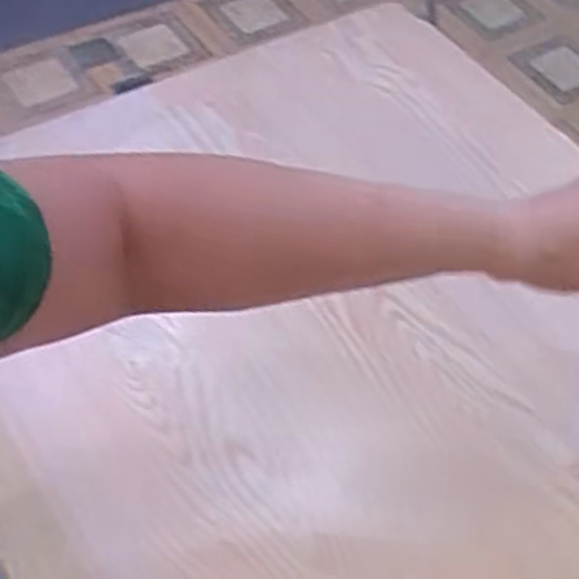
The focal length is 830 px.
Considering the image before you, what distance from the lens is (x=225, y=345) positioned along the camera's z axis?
72.3cm

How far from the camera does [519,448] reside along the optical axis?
0.66 metres

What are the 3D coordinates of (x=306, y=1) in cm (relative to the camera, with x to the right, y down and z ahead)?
(5.0, -75.4, 224.0)

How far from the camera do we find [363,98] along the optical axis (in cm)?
95.2

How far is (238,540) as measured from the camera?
613 mm

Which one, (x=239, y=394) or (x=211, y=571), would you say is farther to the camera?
(x=239, y=394)

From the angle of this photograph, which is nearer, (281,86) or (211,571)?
(211,571)

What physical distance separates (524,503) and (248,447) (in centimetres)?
22.3

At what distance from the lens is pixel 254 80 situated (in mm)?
949

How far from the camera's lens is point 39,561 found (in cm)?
59.7

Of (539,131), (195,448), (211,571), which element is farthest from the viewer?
(539,131)

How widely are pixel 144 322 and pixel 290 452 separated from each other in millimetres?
173

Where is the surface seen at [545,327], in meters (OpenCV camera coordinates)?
(0.226, 0.033, 0.712)

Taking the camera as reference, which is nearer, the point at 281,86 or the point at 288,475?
the point at 288,475

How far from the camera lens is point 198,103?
36.77 inches

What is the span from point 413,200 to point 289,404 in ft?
0.95

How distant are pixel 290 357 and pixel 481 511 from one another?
0.21m

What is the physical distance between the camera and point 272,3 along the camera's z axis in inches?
87.65

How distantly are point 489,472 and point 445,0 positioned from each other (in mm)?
1951

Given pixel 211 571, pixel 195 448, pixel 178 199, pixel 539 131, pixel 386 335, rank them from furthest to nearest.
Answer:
pixel 539 131 → pixel 386 335 → pixel 195 448 → pixel 211 571 → pixel 178 199

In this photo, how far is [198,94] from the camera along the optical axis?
0.93 metres

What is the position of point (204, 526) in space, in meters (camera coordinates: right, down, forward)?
(-0.063, 0.178, 0.619)

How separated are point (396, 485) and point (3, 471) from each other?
0.30 m
